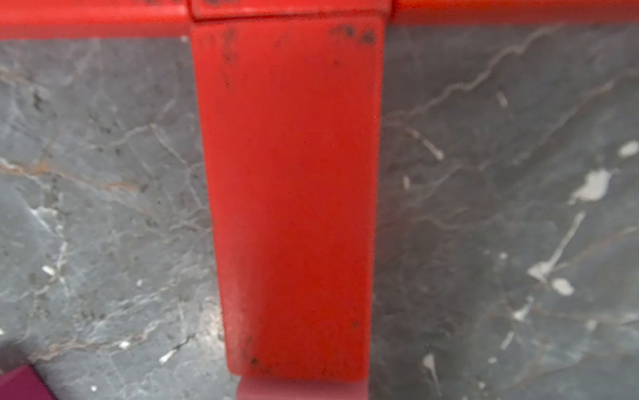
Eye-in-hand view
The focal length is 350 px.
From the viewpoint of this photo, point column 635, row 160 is 3 in away.
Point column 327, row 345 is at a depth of 3 in.
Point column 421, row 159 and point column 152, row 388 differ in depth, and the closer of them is point column 421, row 159.
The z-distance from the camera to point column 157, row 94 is 3 in.
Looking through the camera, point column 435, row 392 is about 3 in away.
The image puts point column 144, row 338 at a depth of 4 in.
